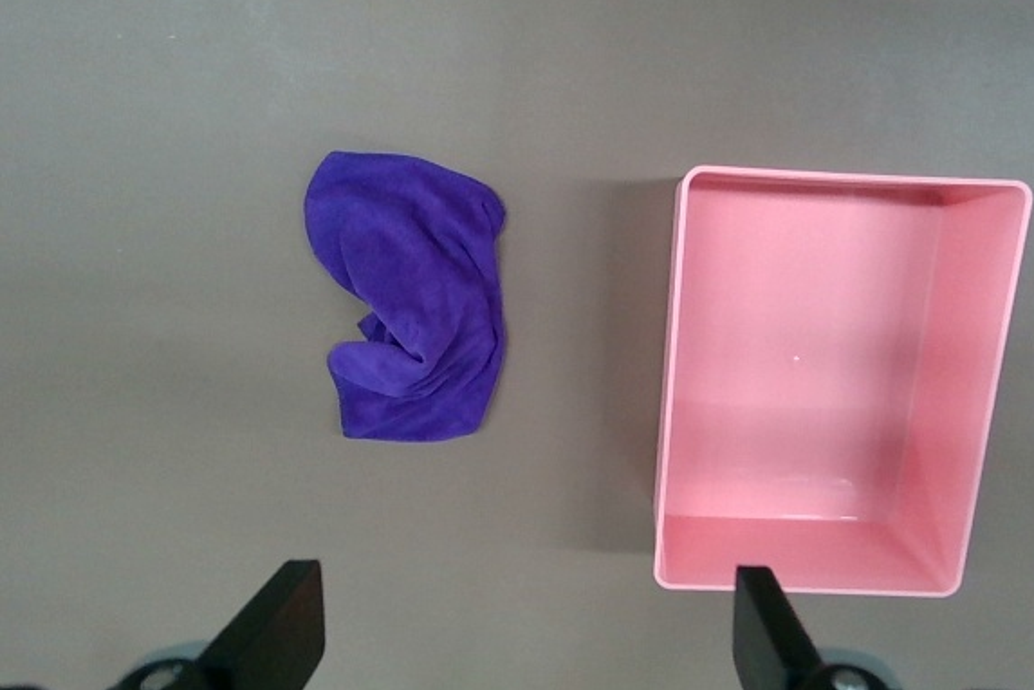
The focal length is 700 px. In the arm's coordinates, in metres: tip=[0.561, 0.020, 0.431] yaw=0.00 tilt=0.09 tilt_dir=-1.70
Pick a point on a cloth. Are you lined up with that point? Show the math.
Cloth: pixel (403, 230)
Where the gripper would land: (569, 291)
Offset right in the image ≈ -0.130 m
Offset up in the image ≈ 0.056 m
Image right, in the arm's axes = (cos(yaw), sin(yaw)) = (cos(0.00), sin(0.00)) = (1.000, 0.000)
Image up, in the arm's axes = (-sin(yaw), cos(yaw)) = (0.000, 1.000)
Move = offset right × image right + offset up × image up = -0.130 × (1.000, 0.000) + 0.056 × (0.000, 1.000) = (-0.130, 0.056) m
New position = tip + move = (0.561, 0.020) + (-0.130, 0.056) = (0.431, 0.076) m
Length of the move = √((-0.130)² + 0.056²) = 0.142 m
Lined up (within 0.02 m)? 0.142 ≥ 0.02, so no
